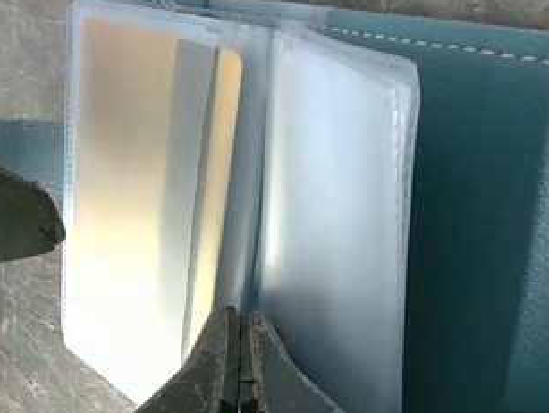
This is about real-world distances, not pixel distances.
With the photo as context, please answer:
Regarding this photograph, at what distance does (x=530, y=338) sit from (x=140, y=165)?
0.094 metres

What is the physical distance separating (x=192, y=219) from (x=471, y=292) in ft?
0.212

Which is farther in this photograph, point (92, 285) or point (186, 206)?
point (92, 285)

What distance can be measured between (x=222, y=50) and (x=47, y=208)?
0.051 metres

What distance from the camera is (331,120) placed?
11.6 cm

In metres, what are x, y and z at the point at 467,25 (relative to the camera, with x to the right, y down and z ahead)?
(0.028, -0.026, 0.104)

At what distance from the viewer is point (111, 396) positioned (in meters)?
0.213

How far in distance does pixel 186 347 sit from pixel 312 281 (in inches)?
1.74

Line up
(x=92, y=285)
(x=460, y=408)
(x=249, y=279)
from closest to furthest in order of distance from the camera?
(x=460, y=408) → (x=249, y=279) → (x=92, y=285)

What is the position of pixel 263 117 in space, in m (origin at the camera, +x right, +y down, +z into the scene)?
(-0.002, -0.017, 0.136)

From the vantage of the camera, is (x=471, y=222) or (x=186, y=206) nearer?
(x=471, y=222)

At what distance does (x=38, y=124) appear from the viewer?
222 millimetres

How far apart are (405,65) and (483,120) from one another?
0.014 m

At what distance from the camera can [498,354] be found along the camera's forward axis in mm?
104

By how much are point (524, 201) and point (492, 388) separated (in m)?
0.029

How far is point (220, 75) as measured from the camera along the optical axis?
5.44 inches

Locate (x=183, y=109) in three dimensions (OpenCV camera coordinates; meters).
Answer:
(-0.019, -0.020, 0.147)

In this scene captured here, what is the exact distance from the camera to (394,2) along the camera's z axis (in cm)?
11.9

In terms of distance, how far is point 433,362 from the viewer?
0.113m

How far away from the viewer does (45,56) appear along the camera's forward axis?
0.223 m

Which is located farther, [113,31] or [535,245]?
[113,31]

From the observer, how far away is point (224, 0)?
0.151 metres

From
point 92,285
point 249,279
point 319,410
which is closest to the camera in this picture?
point 319,410
